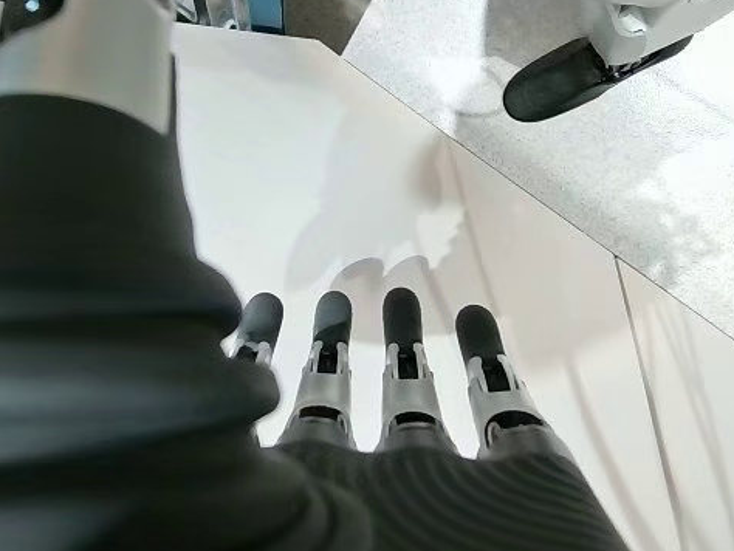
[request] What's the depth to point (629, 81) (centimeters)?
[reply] 53.6 centimeters
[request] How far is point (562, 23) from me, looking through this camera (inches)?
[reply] 21.6 inches
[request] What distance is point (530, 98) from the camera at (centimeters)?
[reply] 54.3 centimeters
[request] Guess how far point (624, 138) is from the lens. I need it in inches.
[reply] 22.0 inches
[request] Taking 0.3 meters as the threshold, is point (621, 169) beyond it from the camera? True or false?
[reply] true
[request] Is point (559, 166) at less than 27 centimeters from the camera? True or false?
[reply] false
